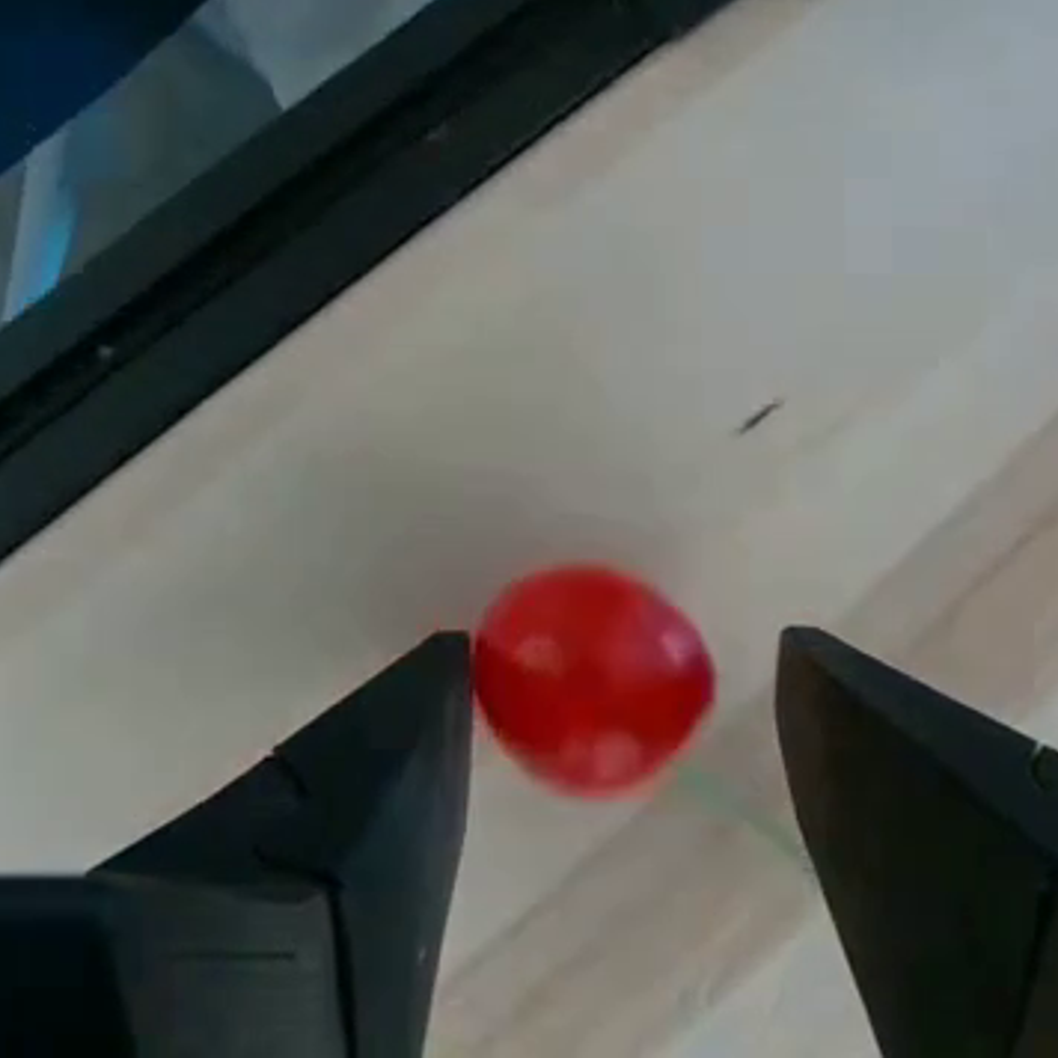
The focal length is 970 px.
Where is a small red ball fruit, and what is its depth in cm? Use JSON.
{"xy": [595, 679], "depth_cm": 10.0}
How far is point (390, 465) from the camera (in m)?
0.113
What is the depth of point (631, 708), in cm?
10.1
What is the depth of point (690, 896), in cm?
12.0
